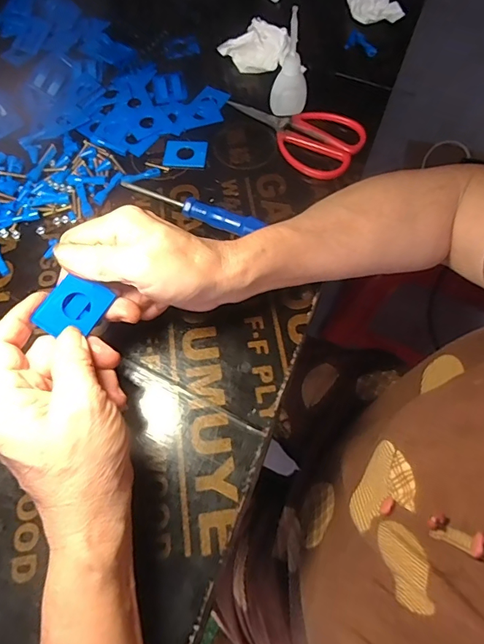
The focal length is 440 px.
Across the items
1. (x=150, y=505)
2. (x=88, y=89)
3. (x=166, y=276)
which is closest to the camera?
(x=166, y=276)

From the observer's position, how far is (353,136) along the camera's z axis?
0.42m

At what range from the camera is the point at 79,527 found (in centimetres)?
23.2

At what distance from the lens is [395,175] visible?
339 mm

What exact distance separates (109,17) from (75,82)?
0.13 meters

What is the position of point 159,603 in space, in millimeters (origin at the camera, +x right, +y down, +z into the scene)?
(-49, 159, 285)

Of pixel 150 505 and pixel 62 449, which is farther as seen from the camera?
pixel 150 505

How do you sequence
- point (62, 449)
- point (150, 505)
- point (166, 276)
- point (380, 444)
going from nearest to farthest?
point (62, 449) → point (166, 276) → point (150, 505) → point (380, 444)

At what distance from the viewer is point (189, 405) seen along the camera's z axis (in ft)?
1.07

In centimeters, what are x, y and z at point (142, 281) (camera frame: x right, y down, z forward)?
(-6.1, -2.7, 26.7)

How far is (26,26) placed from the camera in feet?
1.53

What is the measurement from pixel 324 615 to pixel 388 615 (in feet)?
0.19

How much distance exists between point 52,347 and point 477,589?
0.24 metres

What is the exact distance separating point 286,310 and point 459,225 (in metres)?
0.14

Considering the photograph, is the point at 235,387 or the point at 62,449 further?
the point at 235,387

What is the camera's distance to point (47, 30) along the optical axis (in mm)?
466

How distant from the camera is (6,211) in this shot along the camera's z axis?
37.8 centimetres

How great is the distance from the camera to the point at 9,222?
1.229 feet

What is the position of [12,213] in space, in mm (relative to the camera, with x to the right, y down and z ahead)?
(-206, -100, 378)

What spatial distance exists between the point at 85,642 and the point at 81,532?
0.04 meters

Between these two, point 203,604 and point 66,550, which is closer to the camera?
point 66,550

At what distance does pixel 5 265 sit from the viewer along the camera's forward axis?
361 millimetres

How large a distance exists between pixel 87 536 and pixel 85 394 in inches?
2.60
